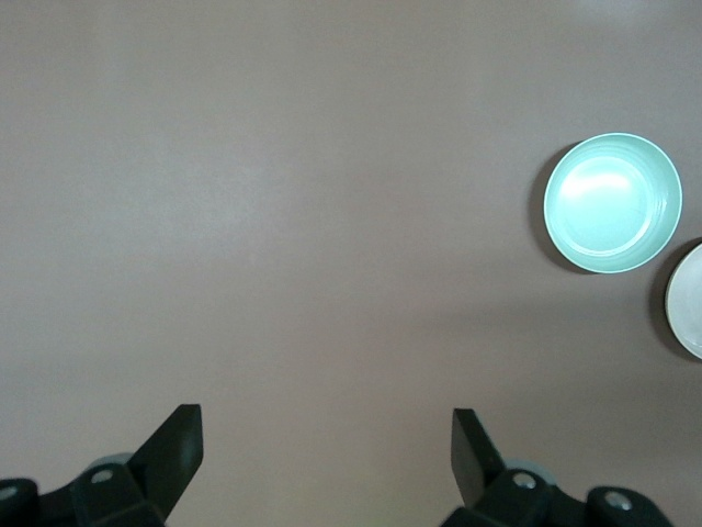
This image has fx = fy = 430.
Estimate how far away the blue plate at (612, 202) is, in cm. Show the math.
Actual span: about 19.9 cm
Edges: (613, 133), (613, 272)
Apparent span = 272 - 133 = 139 px
Depth = focal length * actual span / apparent span = 430 * 19.9 / 139 = 61.6 cm
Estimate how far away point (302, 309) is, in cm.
64.4
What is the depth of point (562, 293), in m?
0.643
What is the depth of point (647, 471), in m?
0.672
